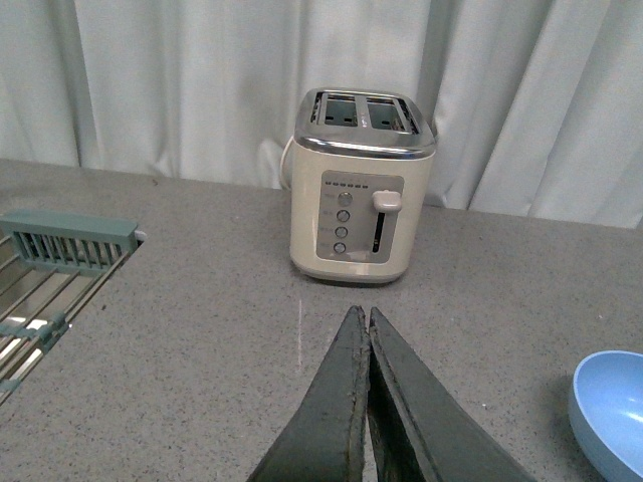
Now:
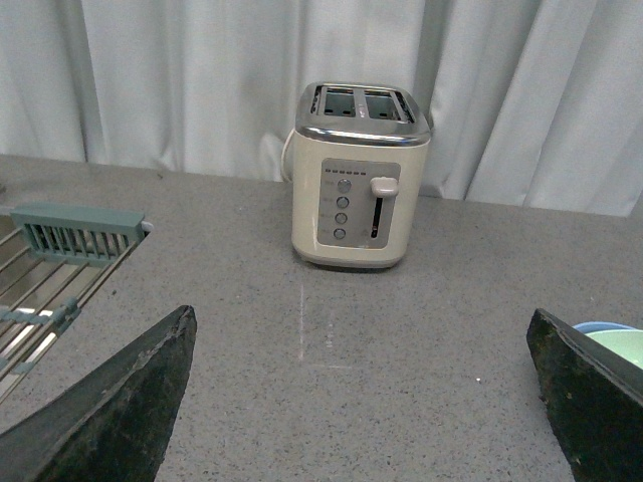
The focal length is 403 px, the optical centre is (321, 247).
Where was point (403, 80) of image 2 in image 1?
[406, 86]
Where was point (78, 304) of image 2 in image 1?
[67, 318]
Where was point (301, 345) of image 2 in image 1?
[299, 367]
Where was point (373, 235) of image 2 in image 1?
[374, 249]
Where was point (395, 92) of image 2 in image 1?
[398, 100]
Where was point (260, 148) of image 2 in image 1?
[259, 154]
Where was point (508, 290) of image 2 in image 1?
[514, 307]
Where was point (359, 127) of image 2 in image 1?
[361, 138]
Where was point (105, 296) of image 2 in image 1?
[95, 312]
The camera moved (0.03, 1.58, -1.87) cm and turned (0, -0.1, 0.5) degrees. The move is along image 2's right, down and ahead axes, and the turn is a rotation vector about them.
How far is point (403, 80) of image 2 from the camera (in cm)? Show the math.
In image 1: (406, 86)
Lens distortion: small
Without the rotation = (406, 86) rotated by (0, 0.1, -0.5) degrees = (405, 85)
Shift in y = 85 - 80 = 5 px, too small to triangulate
Depth by eye: about 59.5 cm
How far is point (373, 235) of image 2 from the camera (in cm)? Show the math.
In image 1: (374, 249)
Lens distortion: small
Without the rotation = (374, 249) rotated by (0, 0.1, -0.5) degrees = (375, 249)
Shift in y = 249 - 235 = 14 px
Pixels from centre = 249 - 247 = 2 px
Depth = (focal length * move down - pixels from centre * move ahead) / shift = (403 * 1.58 - 2 * (-1.87)) / 14 = (636.74 - (-3.74)) / 14 = 640.48 / 14 = 45.7 cm
